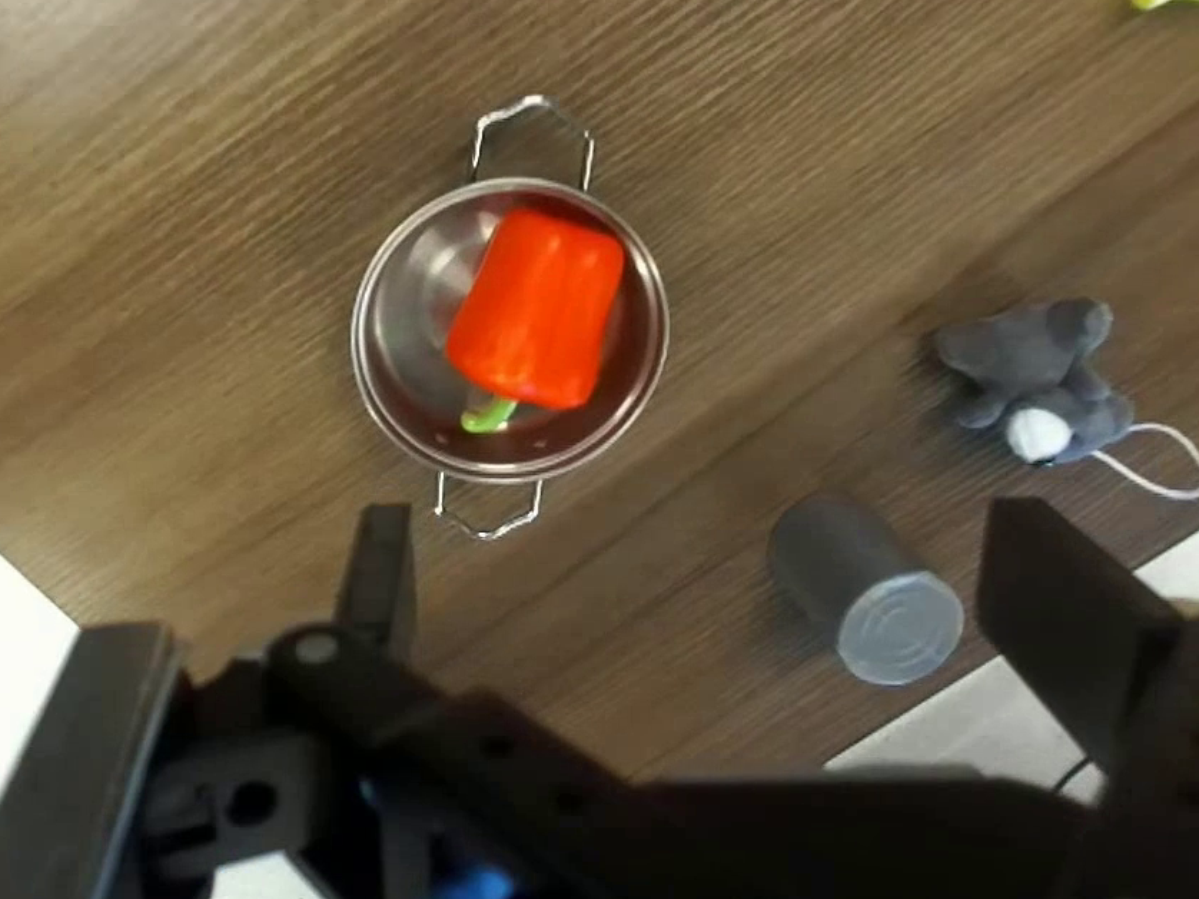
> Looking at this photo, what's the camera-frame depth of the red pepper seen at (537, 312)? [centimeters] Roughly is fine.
32 centimeters
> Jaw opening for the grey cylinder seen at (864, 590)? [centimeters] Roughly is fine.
4 centimeters
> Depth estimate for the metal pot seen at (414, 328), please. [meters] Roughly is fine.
0.34 meters
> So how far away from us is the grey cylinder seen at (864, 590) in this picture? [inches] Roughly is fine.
13 inches
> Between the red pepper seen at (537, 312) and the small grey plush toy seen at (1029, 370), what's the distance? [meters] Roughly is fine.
0.18 meters
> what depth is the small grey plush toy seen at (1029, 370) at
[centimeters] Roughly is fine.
36 centimeters
